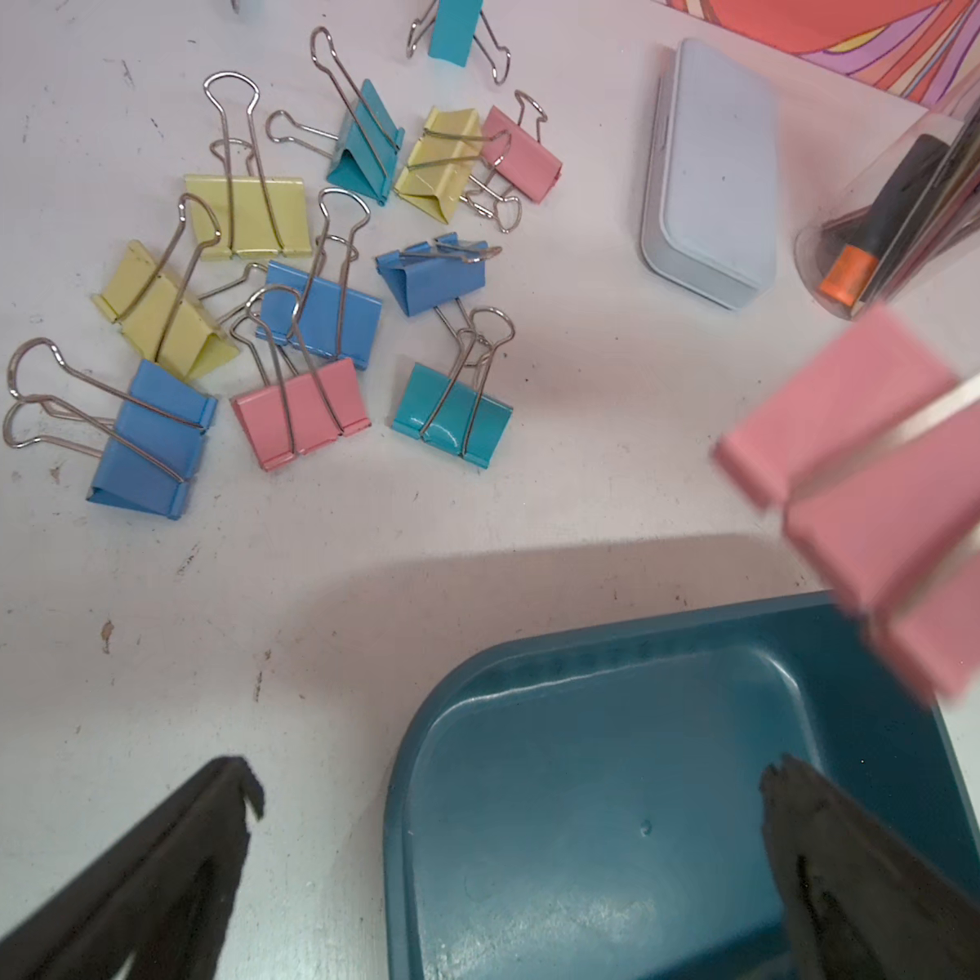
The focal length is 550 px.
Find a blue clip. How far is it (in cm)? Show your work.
Position in the image: (431, 273)
Edge pixels: (389, 288), (499, 251)
Size in pixels = √((499 − 389)² + (288 − 251)²) = 116 px
Actual size ≈ 6.2 cm
Distance = focal length × actual size ÷ size in pixels = 550 × 6.2 ÷ 116 = 29.4 cm
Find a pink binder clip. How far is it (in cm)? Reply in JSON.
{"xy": [300, 413], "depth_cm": 23.9}
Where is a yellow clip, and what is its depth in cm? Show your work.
Position in the image: (431, 185)
Edge pixels: (415, 145), (471, 172)
Size in pixels = √((471 − 415)² + (172 − 145)²) = 62 px
Actual size ≈ 3.4 cm
Distance = focal length × actual size ÷ size in pixels = 550 × 3.4 ÷ 62 = 30.2 cm
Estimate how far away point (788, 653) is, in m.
0.289
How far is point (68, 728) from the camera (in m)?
0.190
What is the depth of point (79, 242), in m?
0.242
